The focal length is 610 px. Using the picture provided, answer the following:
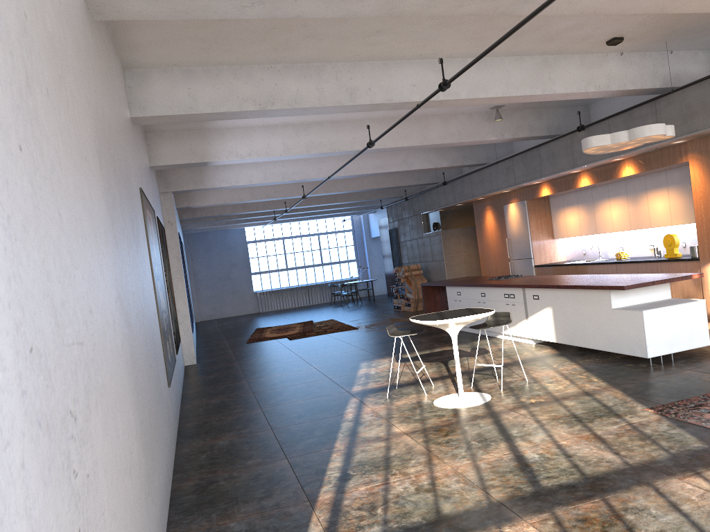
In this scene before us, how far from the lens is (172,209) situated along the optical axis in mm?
12199

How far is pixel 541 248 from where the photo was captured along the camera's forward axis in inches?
516

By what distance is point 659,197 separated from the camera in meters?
10.1

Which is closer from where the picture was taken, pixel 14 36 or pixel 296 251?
pixel 14 36

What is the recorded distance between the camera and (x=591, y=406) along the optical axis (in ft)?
18.9

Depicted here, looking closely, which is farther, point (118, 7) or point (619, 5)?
point (619, 5)

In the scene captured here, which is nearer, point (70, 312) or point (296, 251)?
point (70, 312)

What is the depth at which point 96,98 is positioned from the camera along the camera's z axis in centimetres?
367

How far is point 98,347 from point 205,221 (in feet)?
58.2

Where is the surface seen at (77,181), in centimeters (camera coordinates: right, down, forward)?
(-128, -41, 258)

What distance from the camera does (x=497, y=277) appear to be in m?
11.9

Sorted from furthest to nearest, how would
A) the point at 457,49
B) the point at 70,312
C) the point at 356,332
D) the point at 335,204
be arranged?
the point at 335,204 > the point at 356,332 > the point at 457,49 > the point at 70,312

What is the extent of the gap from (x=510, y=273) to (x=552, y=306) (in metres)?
5.21

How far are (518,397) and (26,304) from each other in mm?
5544

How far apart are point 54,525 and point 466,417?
4796 millimetres

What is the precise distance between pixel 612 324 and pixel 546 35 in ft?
11.6

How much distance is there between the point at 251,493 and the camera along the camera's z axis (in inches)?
184

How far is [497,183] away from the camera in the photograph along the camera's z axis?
13110mm

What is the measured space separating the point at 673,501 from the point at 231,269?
75.5 feet

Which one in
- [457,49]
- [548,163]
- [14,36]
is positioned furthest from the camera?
[548,163]

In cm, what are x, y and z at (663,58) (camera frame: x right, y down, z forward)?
(389, -305, 848)

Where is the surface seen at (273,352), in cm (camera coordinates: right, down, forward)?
(-220, 149, 1257)

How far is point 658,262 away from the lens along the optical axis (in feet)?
31.5
